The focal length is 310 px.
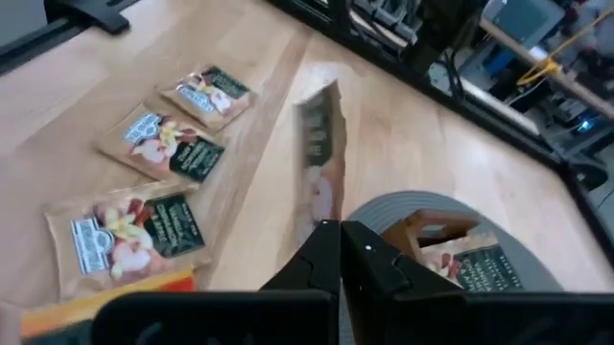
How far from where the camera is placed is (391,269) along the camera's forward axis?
0.222ft

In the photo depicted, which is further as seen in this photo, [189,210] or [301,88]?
[301,88]

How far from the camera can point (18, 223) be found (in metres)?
0.16

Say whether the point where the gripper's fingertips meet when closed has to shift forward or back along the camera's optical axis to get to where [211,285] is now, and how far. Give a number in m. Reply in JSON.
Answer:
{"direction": "forward", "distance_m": 0.083}

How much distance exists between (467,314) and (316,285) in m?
0.03

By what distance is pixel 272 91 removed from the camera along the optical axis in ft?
1.10

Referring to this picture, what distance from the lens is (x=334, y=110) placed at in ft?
0.47

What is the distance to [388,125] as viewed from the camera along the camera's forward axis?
1.345 feet

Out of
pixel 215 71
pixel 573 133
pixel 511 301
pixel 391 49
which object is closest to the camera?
pixel 511 301

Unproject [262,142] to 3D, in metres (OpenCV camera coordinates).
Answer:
(-0.042, -0.029, 0.284)

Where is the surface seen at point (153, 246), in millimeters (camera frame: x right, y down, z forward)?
(-92, 43, 185)

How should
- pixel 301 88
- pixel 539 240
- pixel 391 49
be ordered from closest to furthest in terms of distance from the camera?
pixel 301 88 → pixel 539 240 → pixel 391 49

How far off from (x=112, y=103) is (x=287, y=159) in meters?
0.14

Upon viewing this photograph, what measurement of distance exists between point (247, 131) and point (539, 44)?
2.28 meters

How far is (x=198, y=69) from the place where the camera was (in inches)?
11.77

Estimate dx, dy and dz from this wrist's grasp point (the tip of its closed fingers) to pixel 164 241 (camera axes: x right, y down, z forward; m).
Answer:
(-0.099, 0.023, 0.081)

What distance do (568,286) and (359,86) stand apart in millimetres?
363

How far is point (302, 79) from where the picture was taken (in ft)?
1.24

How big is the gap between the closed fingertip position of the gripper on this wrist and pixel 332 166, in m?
0.03

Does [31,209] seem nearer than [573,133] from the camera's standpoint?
Yes

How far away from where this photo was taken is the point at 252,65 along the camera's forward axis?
1.144 ft

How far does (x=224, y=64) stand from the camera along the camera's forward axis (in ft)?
1.07

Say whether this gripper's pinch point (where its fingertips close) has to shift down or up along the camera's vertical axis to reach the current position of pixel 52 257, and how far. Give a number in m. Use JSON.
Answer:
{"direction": "down", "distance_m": 0.026}

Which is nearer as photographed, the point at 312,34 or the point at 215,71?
the point at 215,71

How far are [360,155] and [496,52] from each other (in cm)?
225.4

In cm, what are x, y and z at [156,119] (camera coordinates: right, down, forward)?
(-11.8, -4.3, 24.1)

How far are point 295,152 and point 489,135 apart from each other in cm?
43.2
